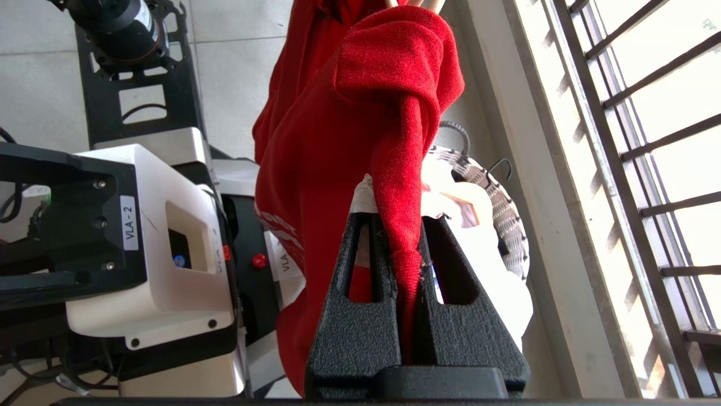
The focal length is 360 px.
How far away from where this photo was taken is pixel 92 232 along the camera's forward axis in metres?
0.278

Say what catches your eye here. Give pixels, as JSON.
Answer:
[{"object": "laundry basket", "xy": [503, 208]}]

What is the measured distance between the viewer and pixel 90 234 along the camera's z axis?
27.7 cm

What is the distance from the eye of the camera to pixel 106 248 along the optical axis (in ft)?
0.915
